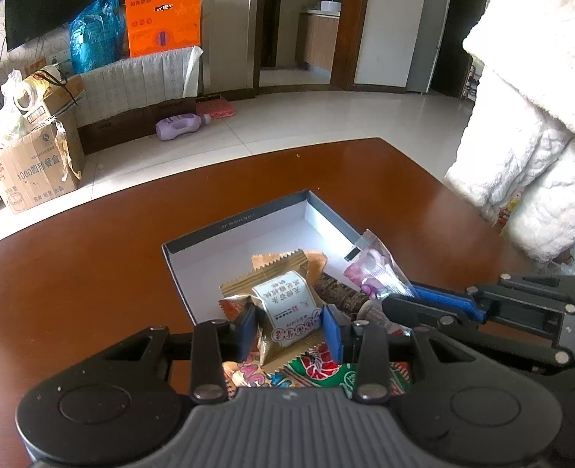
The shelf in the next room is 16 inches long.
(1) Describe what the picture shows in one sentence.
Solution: A black gripper holds a small gold packet above an open box of assorted items on a brown table, with a tiled floor and a cardboard box in the background.
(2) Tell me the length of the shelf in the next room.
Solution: The shelf in the next room is 16 inches long.
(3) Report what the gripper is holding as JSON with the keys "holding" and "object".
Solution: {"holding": true, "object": "small gold packet with a white label"}
(4) The brown wooden table at <97, 264> and the spot at <280, 260>: which of them is farther from the lens?
Solution: the brown wooden table
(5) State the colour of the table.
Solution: The table is brown.
(6) What is the depth value of the box at <246, 222> in cm? A rough figure will do. Write numbers in words.
Solution: twenty-nine centimetres
